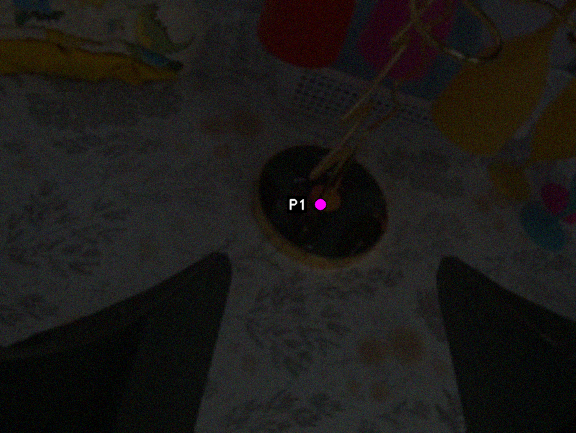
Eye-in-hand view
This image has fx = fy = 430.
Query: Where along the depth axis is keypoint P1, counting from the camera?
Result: 47.0 cm.
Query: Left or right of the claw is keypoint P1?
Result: Left.
